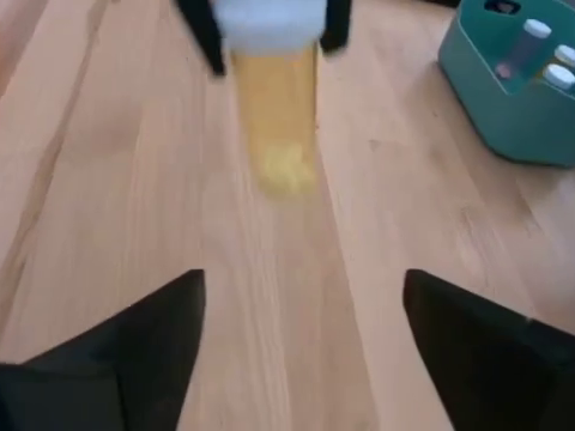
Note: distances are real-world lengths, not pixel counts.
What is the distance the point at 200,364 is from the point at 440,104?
1.145 ft

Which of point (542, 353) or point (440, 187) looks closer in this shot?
point (542, 353)

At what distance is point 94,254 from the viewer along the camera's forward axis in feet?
0.698

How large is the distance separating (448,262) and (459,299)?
214 mm

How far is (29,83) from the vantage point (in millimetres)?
273

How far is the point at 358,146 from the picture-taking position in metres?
0.332

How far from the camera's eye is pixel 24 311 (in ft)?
0.609

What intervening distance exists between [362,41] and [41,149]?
1.154 feet

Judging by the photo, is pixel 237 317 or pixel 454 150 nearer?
pixel 237 317

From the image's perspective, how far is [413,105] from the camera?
393mm

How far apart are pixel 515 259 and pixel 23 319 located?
329 millimetres

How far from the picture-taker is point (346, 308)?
0.783ft

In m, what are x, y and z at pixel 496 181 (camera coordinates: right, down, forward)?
(0.187, -0.031, 0.358)

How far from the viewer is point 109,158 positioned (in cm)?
25.4

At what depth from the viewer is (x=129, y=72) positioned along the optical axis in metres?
0.309

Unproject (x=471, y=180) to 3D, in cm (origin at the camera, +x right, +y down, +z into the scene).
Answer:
(16.0, -3.1, 34.7)

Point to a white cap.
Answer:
(265,14)
